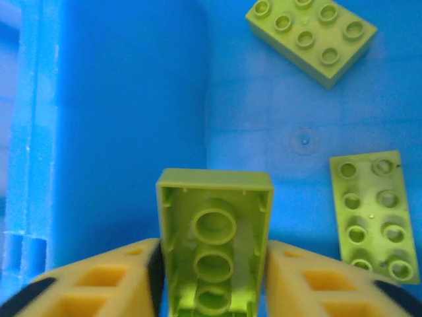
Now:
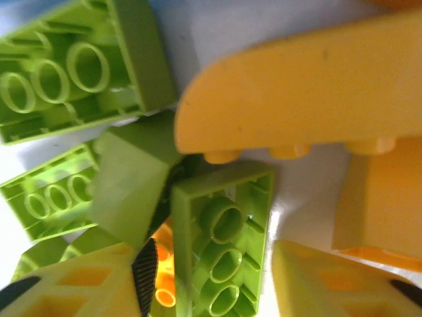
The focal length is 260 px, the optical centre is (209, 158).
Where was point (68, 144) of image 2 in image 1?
out of view
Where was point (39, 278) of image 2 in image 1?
on the gripper
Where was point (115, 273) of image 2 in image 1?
on the gripper
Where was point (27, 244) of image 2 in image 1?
out of view
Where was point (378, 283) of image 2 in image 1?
on the gripper
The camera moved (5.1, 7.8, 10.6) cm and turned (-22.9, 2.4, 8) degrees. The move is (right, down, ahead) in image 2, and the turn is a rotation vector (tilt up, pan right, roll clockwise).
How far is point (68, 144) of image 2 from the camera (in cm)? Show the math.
Same point in image 1: out of view, so can't triangulate
Depth by eye ≈ 11.2 cm
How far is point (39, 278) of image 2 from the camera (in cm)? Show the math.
Same point in image 1: it moves with the camera, so can't triangulate
Depth by eye ≈ 6.3 cm
